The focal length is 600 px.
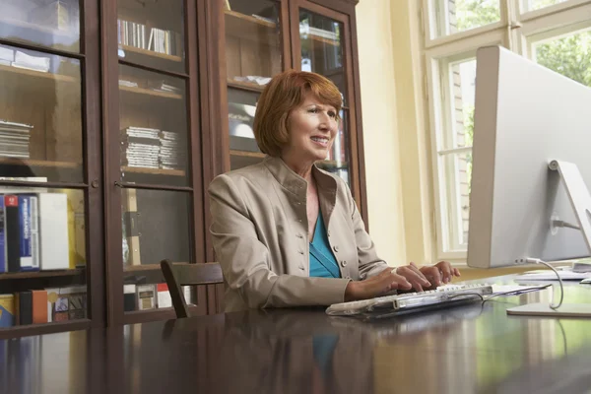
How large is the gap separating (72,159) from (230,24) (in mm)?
1003

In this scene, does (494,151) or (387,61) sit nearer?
(494,151)

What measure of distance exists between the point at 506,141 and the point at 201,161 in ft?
5.80

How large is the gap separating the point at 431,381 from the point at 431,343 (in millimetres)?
205

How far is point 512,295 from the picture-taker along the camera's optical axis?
4.00 ft

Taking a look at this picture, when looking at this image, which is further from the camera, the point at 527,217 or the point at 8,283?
the point at 8,283

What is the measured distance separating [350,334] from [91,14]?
1.84 m

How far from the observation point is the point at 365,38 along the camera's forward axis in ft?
12.7

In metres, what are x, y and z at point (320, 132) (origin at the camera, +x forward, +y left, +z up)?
(1.77, -0.07, 0.19)

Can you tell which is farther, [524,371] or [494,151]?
[494,151]

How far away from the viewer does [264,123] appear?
5.80 ft

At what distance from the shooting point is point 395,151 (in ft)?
13.2

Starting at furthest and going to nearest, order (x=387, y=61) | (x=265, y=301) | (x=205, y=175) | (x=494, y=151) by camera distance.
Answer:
(x=387, y=61), (x=205, y=175), (x=265, y=301), (x=494, y=151)

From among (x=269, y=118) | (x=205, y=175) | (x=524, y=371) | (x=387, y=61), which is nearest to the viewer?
(x=524, y=371)

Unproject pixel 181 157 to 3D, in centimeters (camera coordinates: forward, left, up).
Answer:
(246, 47, 16)

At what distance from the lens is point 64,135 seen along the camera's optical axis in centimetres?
212

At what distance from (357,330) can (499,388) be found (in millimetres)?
376

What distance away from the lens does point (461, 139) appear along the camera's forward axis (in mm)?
3875

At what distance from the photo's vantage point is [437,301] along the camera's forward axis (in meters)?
1.02

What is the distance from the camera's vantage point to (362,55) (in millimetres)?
3840

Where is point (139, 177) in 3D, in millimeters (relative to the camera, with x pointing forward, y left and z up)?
(2314, 602, 74)

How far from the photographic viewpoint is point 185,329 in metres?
0.91

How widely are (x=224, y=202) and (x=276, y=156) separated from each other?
33cm
